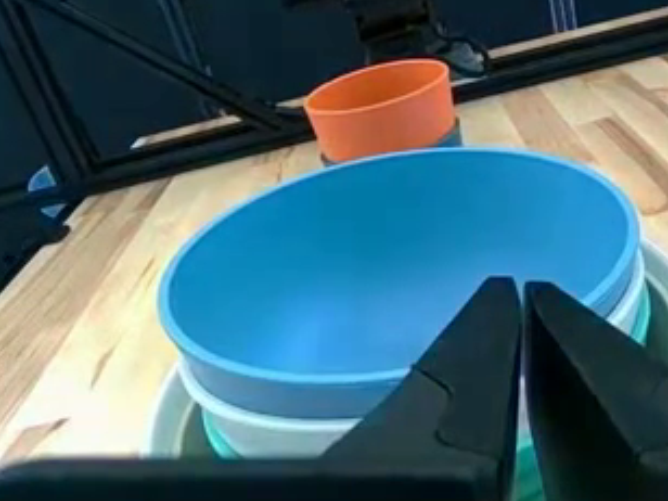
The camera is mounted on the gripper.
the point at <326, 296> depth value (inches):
10
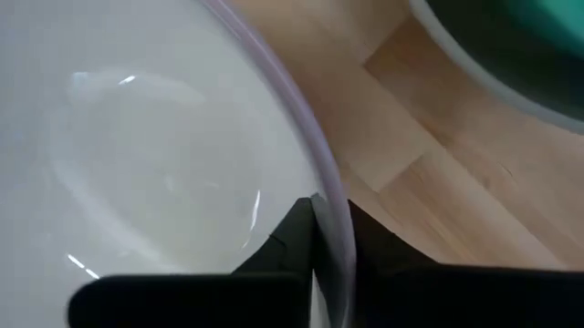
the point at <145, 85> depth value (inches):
5
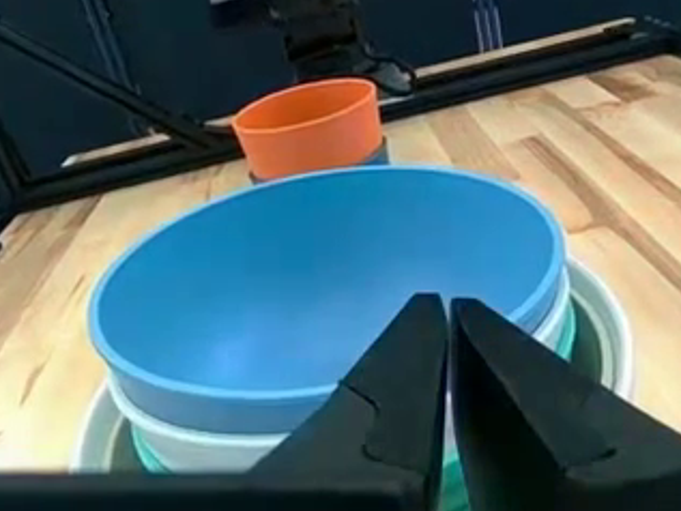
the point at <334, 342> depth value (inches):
10
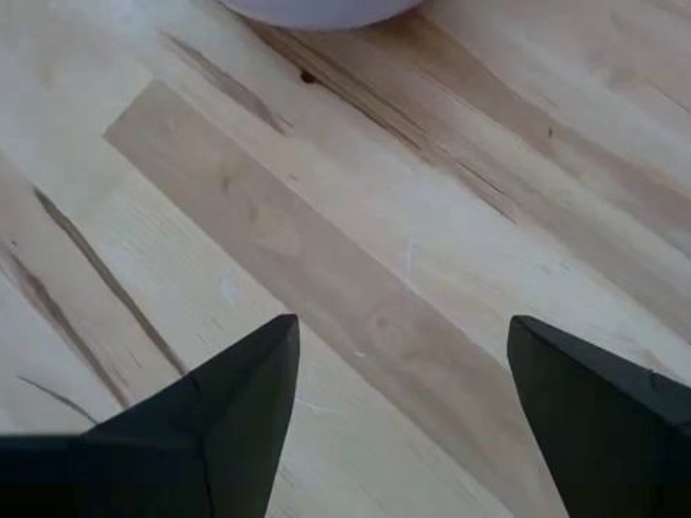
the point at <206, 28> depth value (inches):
10
